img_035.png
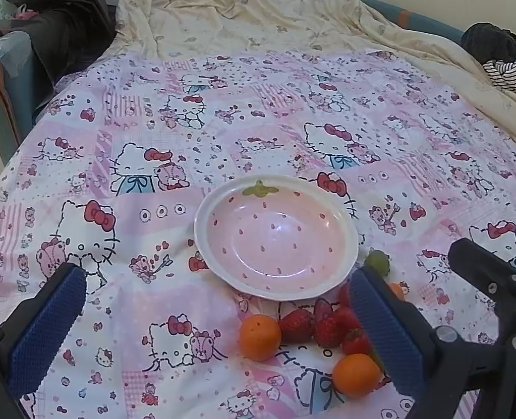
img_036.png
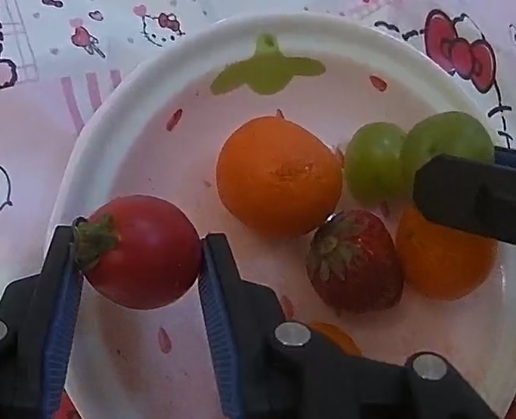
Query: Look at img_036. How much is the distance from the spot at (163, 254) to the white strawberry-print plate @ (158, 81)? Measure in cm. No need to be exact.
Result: 8 cm
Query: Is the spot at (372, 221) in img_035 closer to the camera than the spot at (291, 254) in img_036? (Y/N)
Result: N
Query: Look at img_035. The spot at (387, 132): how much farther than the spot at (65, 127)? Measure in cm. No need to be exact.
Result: 15 cm
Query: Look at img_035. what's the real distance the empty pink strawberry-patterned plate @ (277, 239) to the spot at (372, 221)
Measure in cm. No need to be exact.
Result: 14 cm
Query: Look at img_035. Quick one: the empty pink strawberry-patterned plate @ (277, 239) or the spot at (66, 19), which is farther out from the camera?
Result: the spot at (66, 19)
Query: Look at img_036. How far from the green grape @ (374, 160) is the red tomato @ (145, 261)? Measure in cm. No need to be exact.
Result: 11 cm
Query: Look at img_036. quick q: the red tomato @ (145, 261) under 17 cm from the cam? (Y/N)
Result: Y
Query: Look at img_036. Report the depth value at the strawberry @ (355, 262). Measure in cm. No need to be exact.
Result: 15 cm
